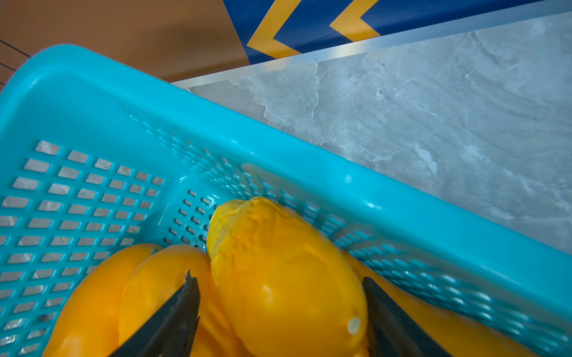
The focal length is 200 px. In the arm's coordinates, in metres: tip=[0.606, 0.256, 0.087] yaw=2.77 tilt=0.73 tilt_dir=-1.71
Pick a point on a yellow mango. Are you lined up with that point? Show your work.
Yellow mango: at (288, 256)
Where the gripper would land, going straight down: (281, 288)
Offset right in the image ≈ 0.007 m
Offset up in the image ≈ 0.017 m
Image right, in the arm's axes = (cos(yaw), sin(yaw)) = (cos(2.77), sin(2.77)) = (-0.932, 0.363)
Image up, in the arm's axes = (-sin(yaw), cos(yaw)) = (-0.363, -0.932)
Move = offset right × image right + offset up × image up = 0.007 × (-0.932, 0.363) + 0.017 × (-0.363, -0.932) = (-0.013, -0.013) m
Target = tip + move = (0.606, 0.256) + (-0.013, -0.013) = (0.593, 0.243) m
Length of the move = √((-0.013)² + (-0.013)²) = 0.018 m
Lined up (within 0.02 m)? 0.018 < 0.02, so yes
